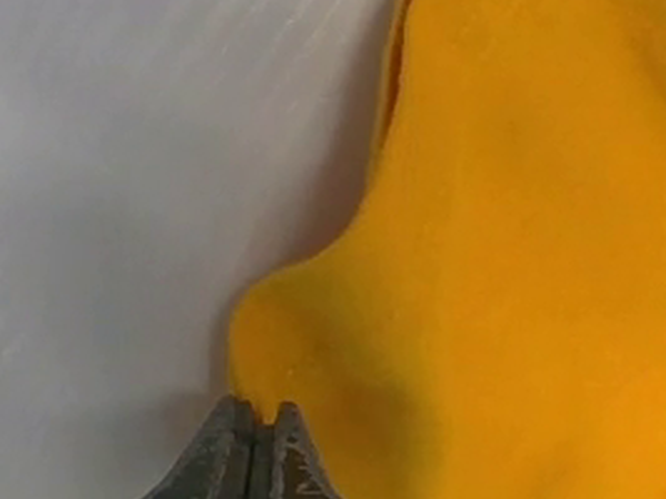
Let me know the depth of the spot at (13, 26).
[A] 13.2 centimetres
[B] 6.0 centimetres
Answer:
[A] 13.2 centimetres
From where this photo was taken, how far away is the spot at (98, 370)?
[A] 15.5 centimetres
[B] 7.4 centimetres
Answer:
[A] 15.5 centimetres
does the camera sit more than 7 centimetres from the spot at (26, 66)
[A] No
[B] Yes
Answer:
[B] Yes
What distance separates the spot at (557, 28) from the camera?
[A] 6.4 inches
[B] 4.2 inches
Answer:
[A] 6.4 inches
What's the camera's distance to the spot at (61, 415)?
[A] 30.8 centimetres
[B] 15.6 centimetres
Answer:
[B] 15.6 centimetres
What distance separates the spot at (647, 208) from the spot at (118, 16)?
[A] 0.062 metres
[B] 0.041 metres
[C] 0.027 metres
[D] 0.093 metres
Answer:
[D] 0.093 metres
